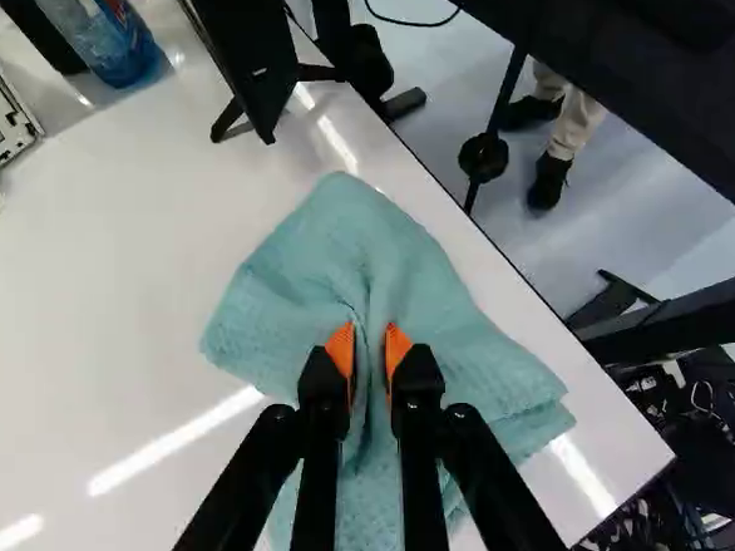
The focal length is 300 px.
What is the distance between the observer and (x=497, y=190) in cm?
115.3

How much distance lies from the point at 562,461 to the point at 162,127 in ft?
1.491

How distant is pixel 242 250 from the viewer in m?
0.254

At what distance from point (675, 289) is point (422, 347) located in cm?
130.2

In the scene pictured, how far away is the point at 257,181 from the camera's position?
28.1 cm

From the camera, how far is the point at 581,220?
1093mm

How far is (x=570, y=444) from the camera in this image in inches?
7.23

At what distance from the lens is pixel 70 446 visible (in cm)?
20.5

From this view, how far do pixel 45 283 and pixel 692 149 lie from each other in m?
0.535

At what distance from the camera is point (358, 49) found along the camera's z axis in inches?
43.33

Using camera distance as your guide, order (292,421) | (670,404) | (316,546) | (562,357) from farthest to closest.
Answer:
(670,404) → (562,357) → (292,421) → (316,546)

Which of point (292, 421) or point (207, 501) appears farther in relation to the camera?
point (292, 421)

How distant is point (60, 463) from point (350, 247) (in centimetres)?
25.8

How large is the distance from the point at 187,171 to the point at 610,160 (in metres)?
1.473

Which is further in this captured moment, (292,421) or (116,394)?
(116,394)

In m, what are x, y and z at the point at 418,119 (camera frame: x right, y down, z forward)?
(0.222, -0.680, 1.330)

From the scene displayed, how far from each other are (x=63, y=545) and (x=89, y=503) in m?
0.030

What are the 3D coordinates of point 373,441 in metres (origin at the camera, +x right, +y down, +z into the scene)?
(0.003, 0.101, 0.180)

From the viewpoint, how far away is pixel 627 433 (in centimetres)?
18.7

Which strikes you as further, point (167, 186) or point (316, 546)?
point (167, 186)

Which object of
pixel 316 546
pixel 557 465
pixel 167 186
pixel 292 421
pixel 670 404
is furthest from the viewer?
pixel 670 404

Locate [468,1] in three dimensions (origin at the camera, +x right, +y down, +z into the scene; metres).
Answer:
(0.102, -0.275, 0.305)

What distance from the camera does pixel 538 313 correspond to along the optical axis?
0.725 ft
